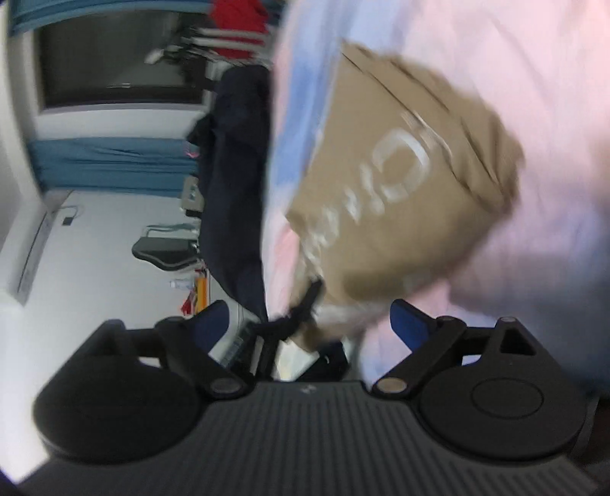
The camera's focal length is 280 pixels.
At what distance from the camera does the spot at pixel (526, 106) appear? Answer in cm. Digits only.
9.9
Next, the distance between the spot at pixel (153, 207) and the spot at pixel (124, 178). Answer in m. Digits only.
0.386
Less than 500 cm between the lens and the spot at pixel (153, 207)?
Yes
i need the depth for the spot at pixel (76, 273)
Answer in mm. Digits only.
1587
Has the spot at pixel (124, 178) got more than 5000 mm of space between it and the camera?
No
